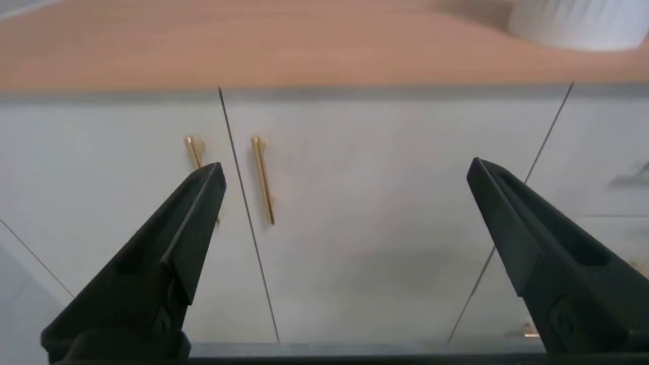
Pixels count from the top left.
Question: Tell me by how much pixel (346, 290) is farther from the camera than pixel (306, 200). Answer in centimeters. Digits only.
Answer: 17.0

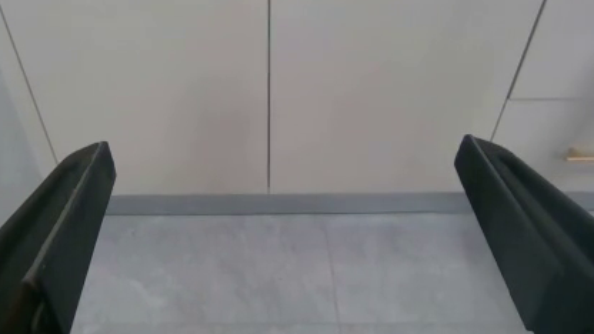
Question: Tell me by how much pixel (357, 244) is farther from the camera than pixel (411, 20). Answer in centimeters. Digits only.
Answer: 27.0

